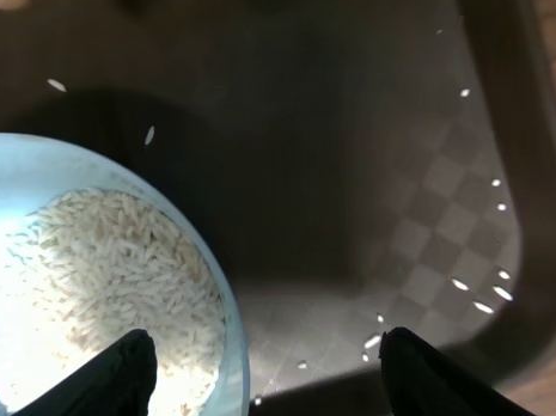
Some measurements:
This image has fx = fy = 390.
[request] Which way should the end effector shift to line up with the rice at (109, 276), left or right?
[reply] left
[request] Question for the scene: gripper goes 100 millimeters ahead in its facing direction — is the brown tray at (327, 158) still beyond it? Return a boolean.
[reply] false
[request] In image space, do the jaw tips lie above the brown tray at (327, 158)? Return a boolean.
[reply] false
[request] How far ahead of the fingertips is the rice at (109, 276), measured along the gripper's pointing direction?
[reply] 3.2 centimeters
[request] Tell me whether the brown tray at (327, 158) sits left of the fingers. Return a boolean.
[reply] false
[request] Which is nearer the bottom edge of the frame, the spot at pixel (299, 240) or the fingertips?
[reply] the fingertips
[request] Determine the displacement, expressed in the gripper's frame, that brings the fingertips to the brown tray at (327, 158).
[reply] right by 2.2 centimeters, up by 2.9 centimeters and forward by 6.0 centimeters
